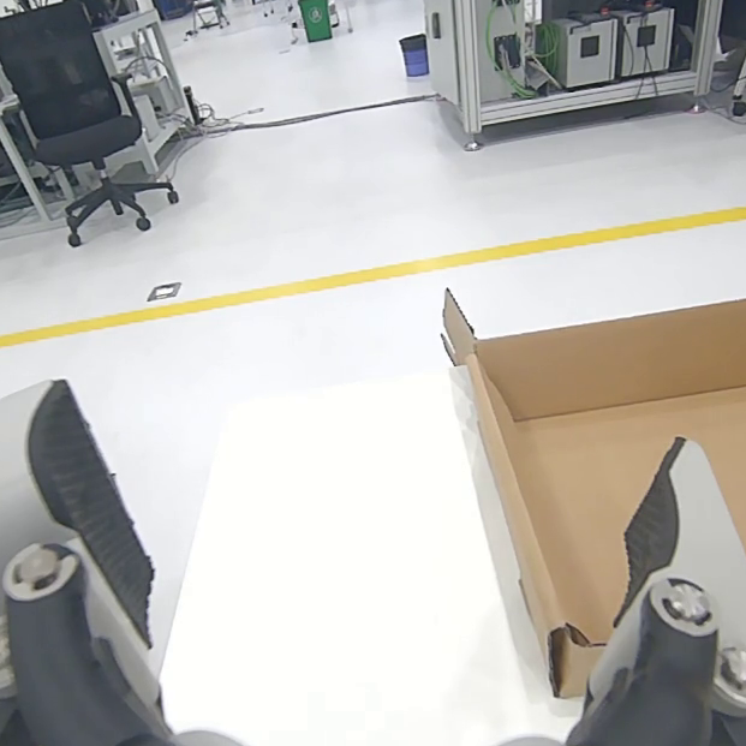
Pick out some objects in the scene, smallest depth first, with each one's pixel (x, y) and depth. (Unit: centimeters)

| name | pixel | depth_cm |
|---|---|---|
| white control box | [583, 53] | 278.6 |
| blue trash bin | [413, 47] | 409.2 |

